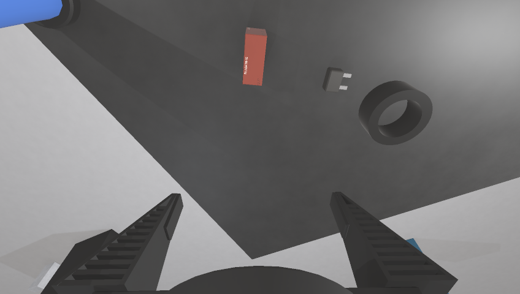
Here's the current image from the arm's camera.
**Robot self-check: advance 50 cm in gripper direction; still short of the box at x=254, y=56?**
No

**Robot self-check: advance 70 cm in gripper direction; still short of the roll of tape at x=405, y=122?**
No

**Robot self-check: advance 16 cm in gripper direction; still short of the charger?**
Yes

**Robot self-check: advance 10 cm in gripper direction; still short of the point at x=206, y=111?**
Yes

